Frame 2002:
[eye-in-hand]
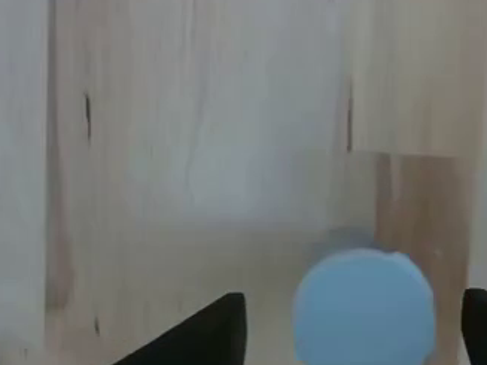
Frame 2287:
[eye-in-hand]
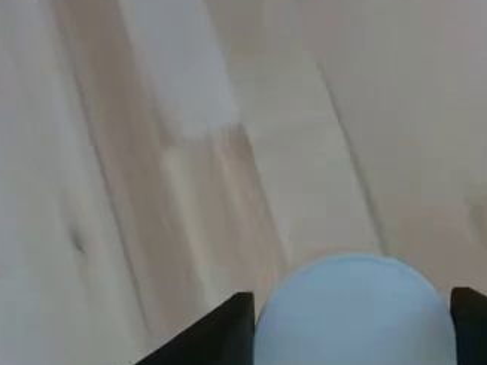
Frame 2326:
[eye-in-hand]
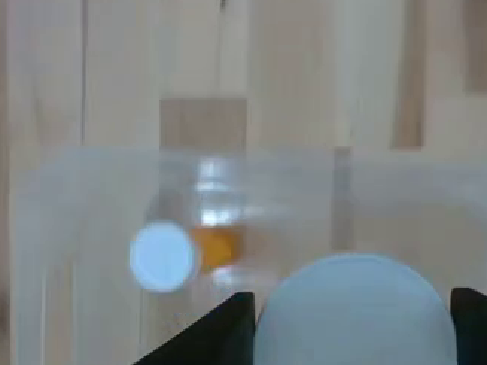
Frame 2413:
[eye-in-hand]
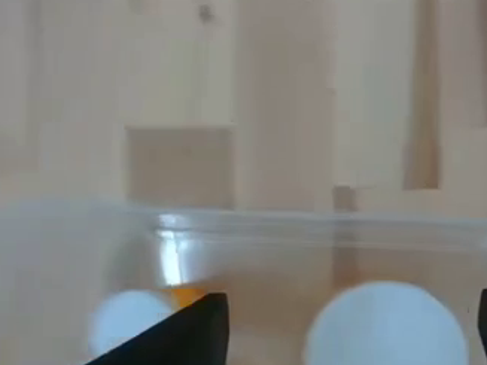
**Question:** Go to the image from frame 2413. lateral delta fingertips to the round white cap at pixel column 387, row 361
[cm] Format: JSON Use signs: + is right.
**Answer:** {"right_cm": 1.1}

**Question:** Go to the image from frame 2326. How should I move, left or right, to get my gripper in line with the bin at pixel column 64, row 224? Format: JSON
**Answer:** {"result": "left"}

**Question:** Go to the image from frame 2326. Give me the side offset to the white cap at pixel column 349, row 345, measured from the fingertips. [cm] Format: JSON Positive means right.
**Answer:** {"right_cm": -0.1}

